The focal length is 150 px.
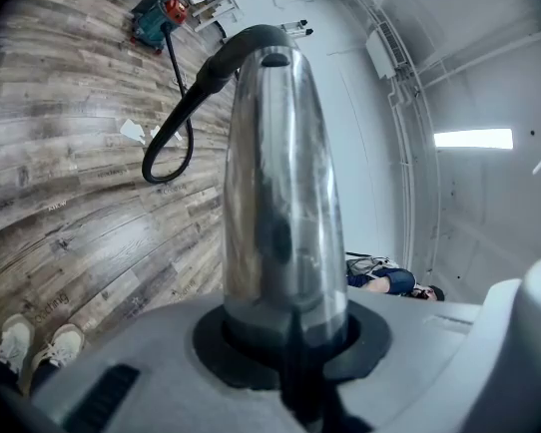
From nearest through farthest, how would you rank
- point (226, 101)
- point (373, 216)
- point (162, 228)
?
point (162, 228)
point (226, 101)
point (373, 216)

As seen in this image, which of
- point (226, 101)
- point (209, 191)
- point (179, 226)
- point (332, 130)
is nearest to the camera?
point (179, 226)

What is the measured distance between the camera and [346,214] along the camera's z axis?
10.217 ft

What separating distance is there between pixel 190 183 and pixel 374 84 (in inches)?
145.65

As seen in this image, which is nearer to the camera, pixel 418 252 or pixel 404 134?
pixel 404 134

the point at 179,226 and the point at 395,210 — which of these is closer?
the point at 179,226

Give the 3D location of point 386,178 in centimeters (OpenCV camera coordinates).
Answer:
(248.5, -81.5, 265.5)

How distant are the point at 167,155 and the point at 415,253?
5085mm

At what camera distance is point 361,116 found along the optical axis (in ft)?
7.626

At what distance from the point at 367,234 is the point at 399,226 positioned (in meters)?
0.882

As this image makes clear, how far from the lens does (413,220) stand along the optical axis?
2.400 metres

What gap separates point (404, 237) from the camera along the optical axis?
111.22 inches

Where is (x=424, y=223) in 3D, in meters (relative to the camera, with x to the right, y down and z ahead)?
(3.626, 0.224, 2.564)

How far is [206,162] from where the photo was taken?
127.9 cm

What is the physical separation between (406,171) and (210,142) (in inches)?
129.73

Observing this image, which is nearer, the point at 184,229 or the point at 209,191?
the point at 184,229

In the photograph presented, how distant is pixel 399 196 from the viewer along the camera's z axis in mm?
2716

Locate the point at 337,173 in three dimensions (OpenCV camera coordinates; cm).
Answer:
(137.5, -89.1, 284.3)

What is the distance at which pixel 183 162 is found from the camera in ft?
3.351

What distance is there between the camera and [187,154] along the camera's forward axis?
1.068m

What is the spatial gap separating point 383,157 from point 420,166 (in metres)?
0.818

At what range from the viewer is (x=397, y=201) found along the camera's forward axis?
109.00 inches

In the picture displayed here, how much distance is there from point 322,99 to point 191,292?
3477 mm
